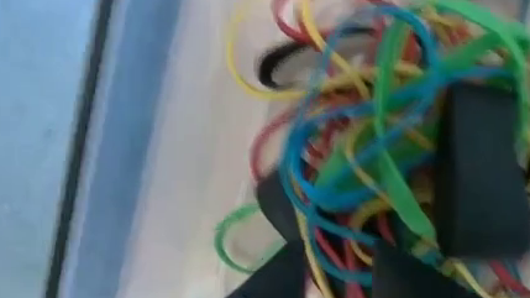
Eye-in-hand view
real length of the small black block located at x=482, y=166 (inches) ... 1.6
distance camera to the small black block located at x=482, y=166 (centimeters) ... 9.3
